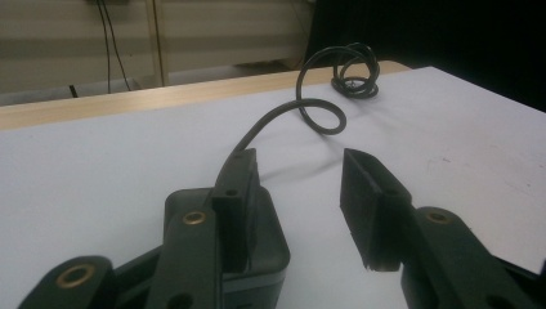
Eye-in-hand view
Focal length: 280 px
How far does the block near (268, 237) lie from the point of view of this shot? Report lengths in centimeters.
Depth: 14.4 centimeters.
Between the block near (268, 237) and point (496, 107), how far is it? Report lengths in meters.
Straight line: 0.525 meters.
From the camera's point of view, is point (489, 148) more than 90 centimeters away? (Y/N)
N.
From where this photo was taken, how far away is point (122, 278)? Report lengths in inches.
Its depth is about 2.4 inches.
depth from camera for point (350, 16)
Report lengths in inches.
Depth: 50.0 inches.
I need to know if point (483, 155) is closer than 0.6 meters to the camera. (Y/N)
Y.
